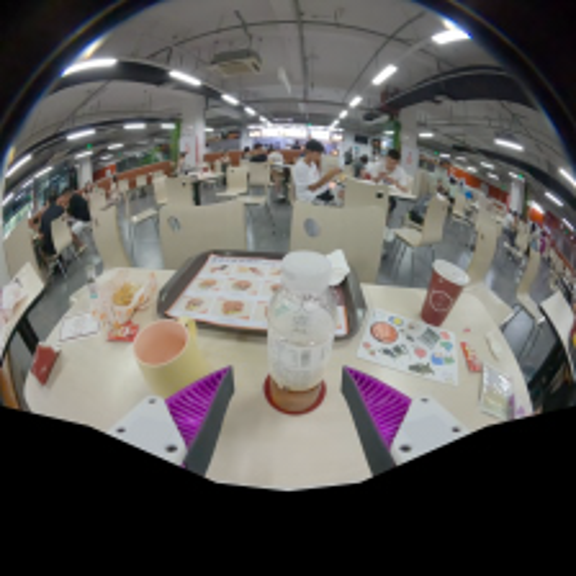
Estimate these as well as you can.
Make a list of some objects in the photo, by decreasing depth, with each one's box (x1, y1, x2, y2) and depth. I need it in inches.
- beige chair: [216, 167, 247, 198], 128.9 in
- beige chair: [152, 175, 170, 208], 111.5 in
- beige chair: [396, 195, 447, 280], 63.7 in
- beige chair: [93, 206, 131, 270], 37.5 in
- beige chair: [159, 203, 247, 270], 30.0 in
- beige chair: [291, 201, 386, 283], 29.7 in
- white crumpled napkin: [327, 249, 350, 285], 20.8 in
- sticker sheet: [167, 255, 350, 334], 19.1 in
- brown serving tray: [157, 249, 368, 339], 18.4 in
- sticker sheet: [357, 309, 458, 386], 15.1 in
- red paper cup: [422, 260, 468, 327], 13.7 in
- red sauce packet: [108, 321, 139, 342], 13.7 in
- yellow mug: [134, 319, 211, 399], 11.6 in
- clear plastic bottle: [267, 252, 337, 391], 7.4 in

